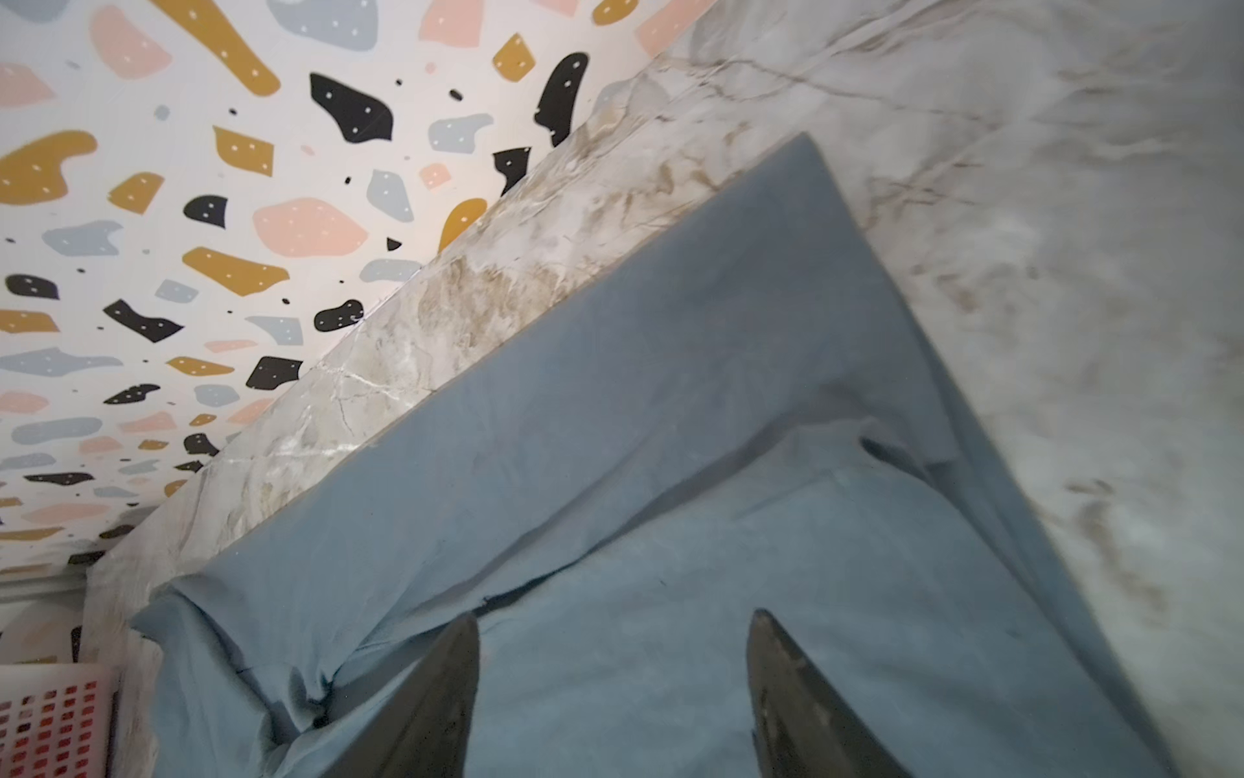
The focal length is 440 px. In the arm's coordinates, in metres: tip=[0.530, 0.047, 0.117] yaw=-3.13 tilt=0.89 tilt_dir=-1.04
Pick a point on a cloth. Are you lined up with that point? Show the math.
Cloth: pixel (564, 460)
Spot straight below the gripper: (733, 579)
Offset right in the image ≈ -0.082 m
Offset up in the image ≈ 0.049 m
Image right, in the arm's axes = (cos(yaw), sin(yaw)) = (cos(-3.13), sin(-3.13)) = (-1.000, -0.012)
Image up, in the arm's axes = (-sin(yaw), cos(yaw)) = (0.012, -1.000)
Move = offset right × image right + offset up × image up = -0.082 × (-1.000, -0.012) + 0.049 × (0.012, -1.000) = (0.083, -0.048) m
New position = tip + move = (0.530, 0.047) + (0.083, -0.048) = (0.613, -0.001) m
Length of the move = √(0.083² + (-0.048)²) = 0.096 m
Lined up (within 0.02 m)? 0.096 ≥ 0.02, so no
